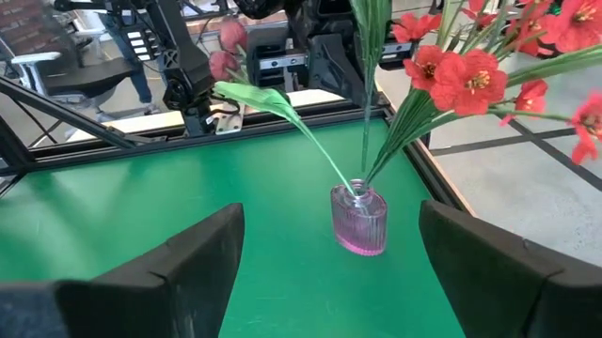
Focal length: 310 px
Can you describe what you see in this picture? A small pink ribbed vase holding red flowers and green leaves stands on a green tabletop between my dark gripper fingers, with black robotic equipment and an office chair in the background.
Which is closest to the camera between point 473,183 and the small pink ribbed vase at pixel 358,221? Use a full sentence. The small pink ribbed vase at pixel 358,221 is closer to the camera.
Need depth of point 485,183 from the camera. Use centimeters. Round it. Tell me briefly. I'd say 164 centimetres.
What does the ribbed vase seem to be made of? Pink-tinted glass or clear plastic.
Judging from the image, how far is the small pink ribbed vase at pixel 358,221 from point 566,220, in centimeters? Round it. Tell me briefly. My estimate is 160 centimetres.
